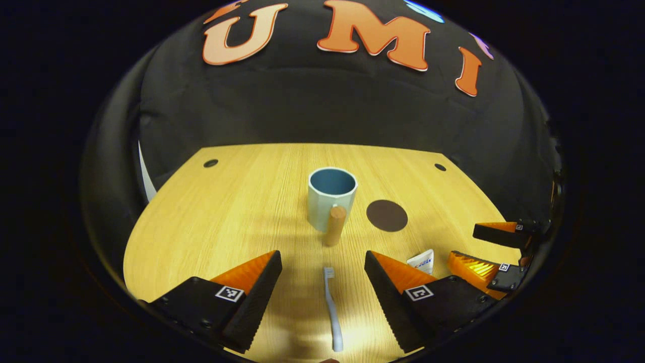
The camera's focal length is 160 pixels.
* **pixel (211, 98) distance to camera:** 15.5 in.
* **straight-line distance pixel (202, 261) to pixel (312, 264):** 7.7 in.
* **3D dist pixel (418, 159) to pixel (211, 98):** 32.6 in.
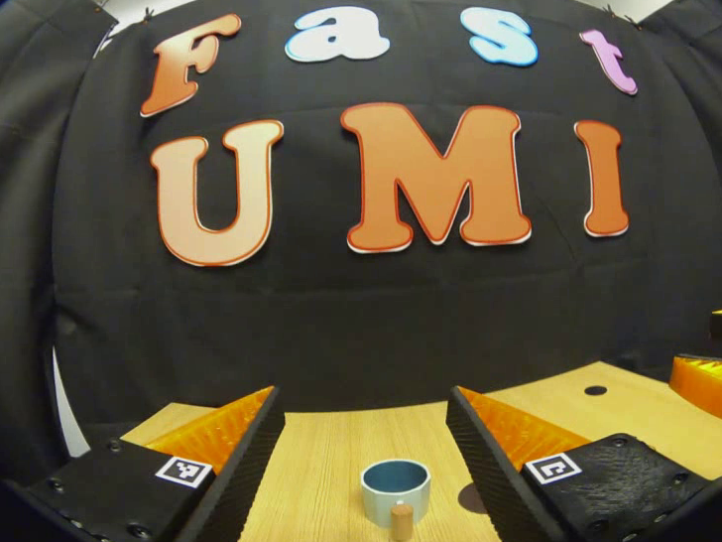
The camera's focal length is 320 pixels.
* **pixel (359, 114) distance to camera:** 22.1 in.
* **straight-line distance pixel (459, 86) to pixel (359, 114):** 9.5 in.
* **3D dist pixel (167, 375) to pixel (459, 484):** 27.4 in.
